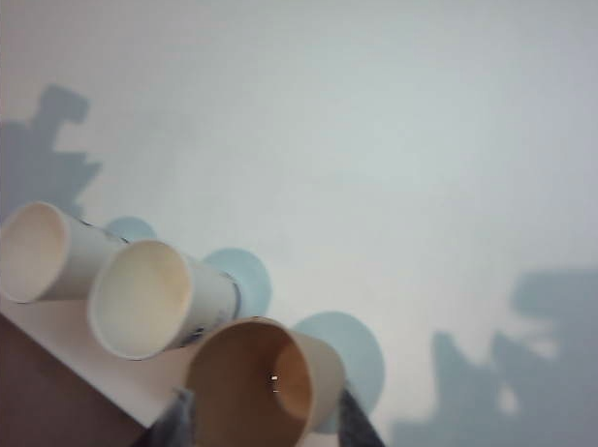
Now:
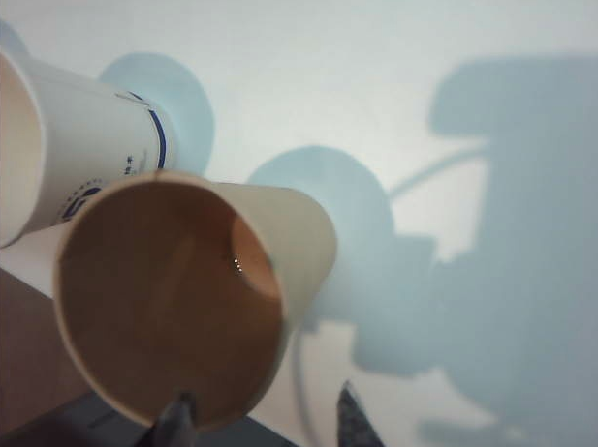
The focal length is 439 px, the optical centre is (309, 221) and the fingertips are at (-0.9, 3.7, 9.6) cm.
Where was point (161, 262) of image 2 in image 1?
[234, 376]
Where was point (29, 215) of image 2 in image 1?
[170, 340]
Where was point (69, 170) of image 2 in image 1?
[195, 316]
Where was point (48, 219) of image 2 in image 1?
[176, 344]
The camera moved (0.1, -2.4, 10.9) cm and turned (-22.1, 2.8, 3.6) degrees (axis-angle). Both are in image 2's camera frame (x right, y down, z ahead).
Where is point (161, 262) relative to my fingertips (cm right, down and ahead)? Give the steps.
Same point in image 1: (234, 376)
Lens distortion: small
Without the rotation = (234, 376) rotated by (22.1, -2.8, -3.6) degrees = (221, 206)
Shift in x = 221 - 161 = 60 px
Pixels from centre = 221 - 309 = -88 px
Depth = (focal length * move right - pixels from centre * move ahead) / shift = (439 * 0.1 - (-88) * 10.9) / 60 = (43.9 - (-959.2)) / 60 = 1003.1 / 60 = 16.7 cm
Right of the camera = (x - centre x) * depth / focal length = (161 - 309) * 16.7 / 439 = -5.6 cm
Down from the camera = (y - centre y) * depth / focal length = (262 - 221) * 16.7 / 439 = 1.6 cm
From the fingertips = (right, down, depth) - fingertips = (-5.6, 1.6, 16.7) - (-0.9, 3.7, 9.6) = (-4.7, -2.1, 7.1) cm
Between the fingers? no
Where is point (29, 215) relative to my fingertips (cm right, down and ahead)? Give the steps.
Same point in image 1: (170, 340)
Lens distortion: small
Without the rotation = (170, 340) rotated by (22.1, -2.8, -3.6) degrees = (153, 177)
Shift in x = 153 - 29 = 124 px
Pixels from centre = 153 - 309 = -156 px
Depth = (focal length * move right - pixels from centre * move ahead) / shift = (439 * 0.1 - (-156) * 10.9) / 124 = (43.9 - (-1700.4)) / 124 = 1744.3 / 124 = 14.1 cm
Right of the camera = (x - centre x) * depth / focal length = (29 - 309) * 14.1 / 439 = -9.0 cm
Down from the camera = (y - centre y) * depth / focal length = (215 - 221) * 14.1 / 439 = -0.2 cm
From the fingertips = (right, down, depth) - fingertips = (-9.0, -0.2, 14.1) - (-0.9, 3.7, 9.6) = (-8.1, -3.9, 4.5) cm
Between the fingers? no
